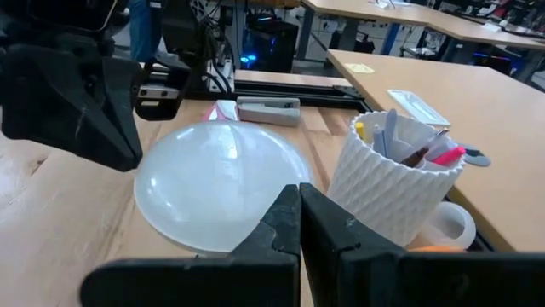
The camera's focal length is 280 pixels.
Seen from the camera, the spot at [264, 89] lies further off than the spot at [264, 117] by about 9.9 centimetres.
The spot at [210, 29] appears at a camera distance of 49.7 centimetres.
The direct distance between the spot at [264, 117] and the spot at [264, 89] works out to 12.4 centimetres.
